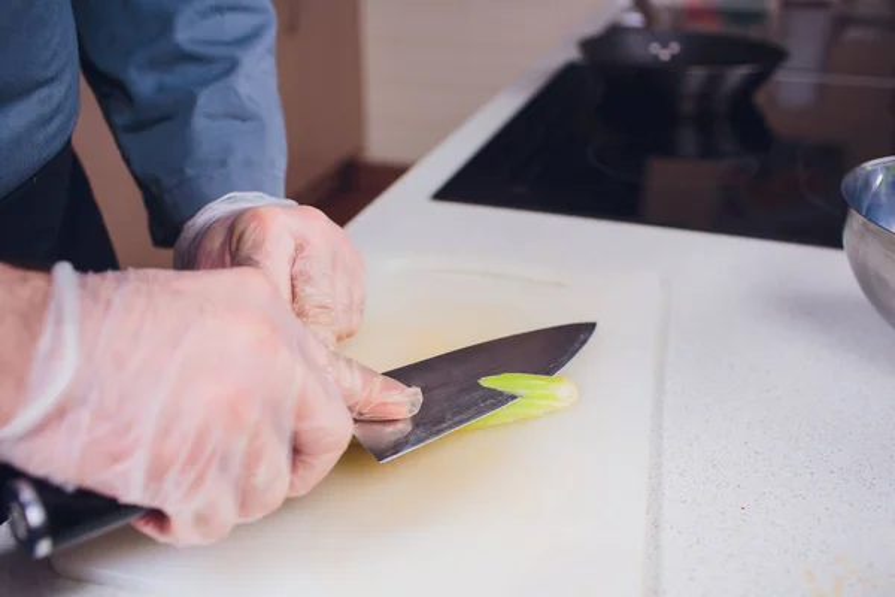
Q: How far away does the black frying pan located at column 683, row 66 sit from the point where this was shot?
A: 148.8 cm.
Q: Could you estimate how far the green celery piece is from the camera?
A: 96.4 cm.
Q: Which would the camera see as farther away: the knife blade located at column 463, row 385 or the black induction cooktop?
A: The black induction cooktop.
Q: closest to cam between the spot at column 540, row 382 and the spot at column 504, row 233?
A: The spot at column 540, row 382.
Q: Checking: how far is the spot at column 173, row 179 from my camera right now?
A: 115.7 cm.
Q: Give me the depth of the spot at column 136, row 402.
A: 78.8 cm.
